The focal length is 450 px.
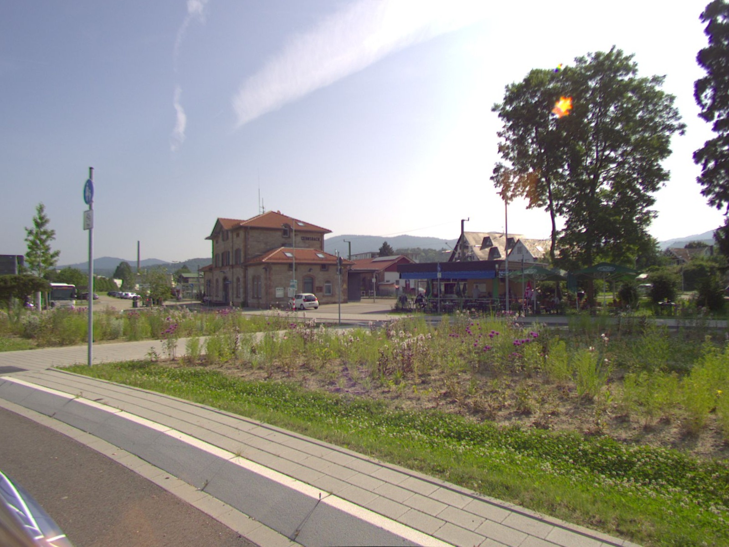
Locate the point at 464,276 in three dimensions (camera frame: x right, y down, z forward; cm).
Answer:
(717, 21, 3220)

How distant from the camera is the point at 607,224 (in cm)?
2351

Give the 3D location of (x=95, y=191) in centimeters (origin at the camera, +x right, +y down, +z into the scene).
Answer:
(-436, -130, 752)

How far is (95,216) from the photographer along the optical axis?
7695 millimetres

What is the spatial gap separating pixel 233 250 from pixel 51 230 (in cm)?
2486

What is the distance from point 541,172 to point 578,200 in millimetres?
5268

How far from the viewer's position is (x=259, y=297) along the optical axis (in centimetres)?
4689

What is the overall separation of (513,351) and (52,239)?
2982 centimetres

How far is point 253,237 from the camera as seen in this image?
50315 millimetres

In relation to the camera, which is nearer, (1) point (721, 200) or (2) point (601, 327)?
(2) point (601, 327)

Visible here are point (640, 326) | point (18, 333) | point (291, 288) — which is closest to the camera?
point (640, 326)

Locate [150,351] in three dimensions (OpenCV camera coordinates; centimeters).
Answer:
(-484, 170, 1045)

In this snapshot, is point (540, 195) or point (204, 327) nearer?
point (204, 327)

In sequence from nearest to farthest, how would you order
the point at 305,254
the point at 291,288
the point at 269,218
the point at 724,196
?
the point at 724,196 → the point at 291,288 → the point at 305,254 → the point at 269,218

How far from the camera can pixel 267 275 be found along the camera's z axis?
147 feet

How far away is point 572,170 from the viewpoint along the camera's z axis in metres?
27.3

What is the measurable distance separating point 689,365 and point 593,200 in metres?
18.9

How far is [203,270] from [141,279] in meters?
39.6

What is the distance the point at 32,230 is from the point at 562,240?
3187 centimetres

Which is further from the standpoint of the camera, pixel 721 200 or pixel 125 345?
pixel 721 200

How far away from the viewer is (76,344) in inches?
469

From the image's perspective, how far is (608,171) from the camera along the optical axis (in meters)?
28.6

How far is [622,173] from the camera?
2888 cm
